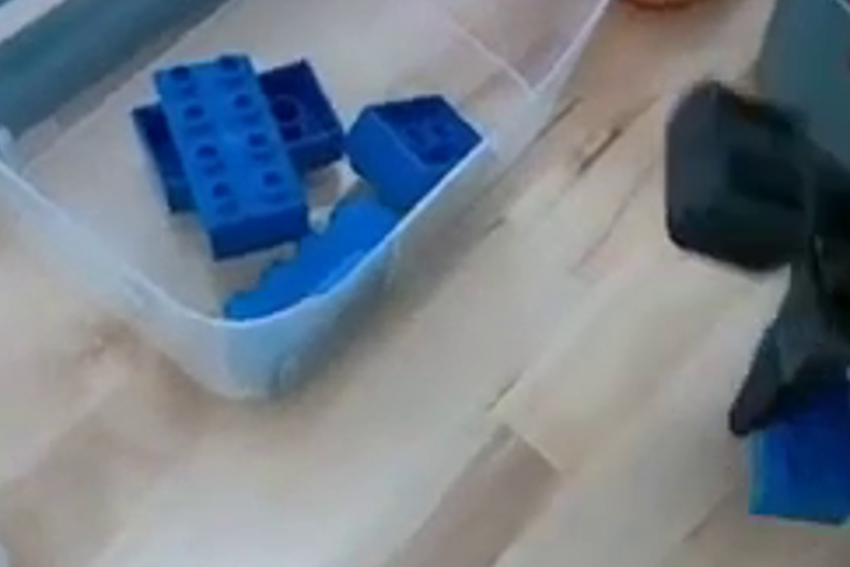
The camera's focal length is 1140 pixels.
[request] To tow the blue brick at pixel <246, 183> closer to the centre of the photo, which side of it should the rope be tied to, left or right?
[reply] right
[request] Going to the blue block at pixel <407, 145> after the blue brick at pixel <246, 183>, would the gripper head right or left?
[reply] right
